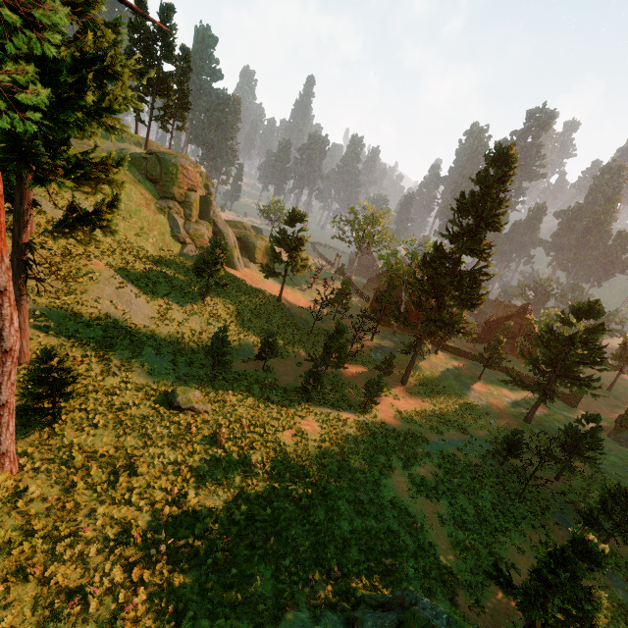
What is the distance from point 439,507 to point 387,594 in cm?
886

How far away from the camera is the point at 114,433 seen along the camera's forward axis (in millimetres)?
13227

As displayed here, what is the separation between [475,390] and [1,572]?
40.3 m

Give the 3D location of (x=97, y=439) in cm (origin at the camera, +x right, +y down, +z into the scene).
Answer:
(-870, 503, 1262)

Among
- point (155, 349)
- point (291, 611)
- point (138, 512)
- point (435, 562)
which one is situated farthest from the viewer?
point (155, 349)

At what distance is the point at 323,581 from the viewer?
1108 cm

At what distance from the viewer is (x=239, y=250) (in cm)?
5041

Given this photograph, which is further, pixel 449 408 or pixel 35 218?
pixel 449 408

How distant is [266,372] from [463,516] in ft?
55.0

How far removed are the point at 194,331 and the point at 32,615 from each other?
1994 centimetres

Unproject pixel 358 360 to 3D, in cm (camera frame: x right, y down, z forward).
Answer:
(521, 544, 3666)

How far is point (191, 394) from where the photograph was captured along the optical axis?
1697 centimetres

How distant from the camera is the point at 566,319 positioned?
30203 mm

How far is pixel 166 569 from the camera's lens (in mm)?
8945

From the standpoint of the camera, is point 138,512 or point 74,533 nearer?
point 74,533

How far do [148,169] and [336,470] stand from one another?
37.2m

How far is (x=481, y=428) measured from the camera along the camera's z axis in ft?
103

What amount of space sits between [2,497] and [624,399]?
67492mm

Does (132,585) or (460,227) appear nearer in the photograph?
(132,585)

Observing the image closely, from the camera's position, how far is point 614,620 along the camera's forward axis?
15.4 meters

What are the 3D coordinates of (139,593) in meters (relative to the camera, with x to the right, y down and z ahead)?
(-4.55, 7.29, 8.20)

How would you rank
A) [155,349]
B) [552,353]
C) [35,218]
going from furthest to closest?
[552,353]
[35,218]
[155,349]

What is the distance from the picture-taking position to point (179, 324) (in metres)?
25.1
